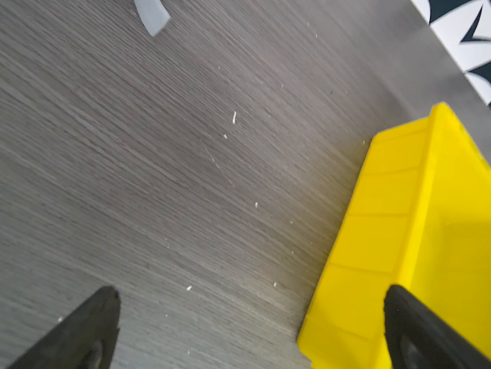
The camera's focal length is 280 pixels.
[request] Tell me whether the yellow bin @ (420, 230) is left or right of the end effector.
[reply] Right
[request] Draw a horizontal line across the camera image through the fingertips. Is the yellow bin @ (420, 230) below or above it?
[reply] Above
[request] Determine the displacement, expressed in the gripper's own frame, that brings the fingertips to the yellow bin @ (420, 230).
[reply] Right 12.5 cm, down 4.6 cm, forward 8.5 cm
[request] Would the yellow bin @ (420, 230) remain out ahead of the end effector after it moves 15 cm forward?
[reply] Nope
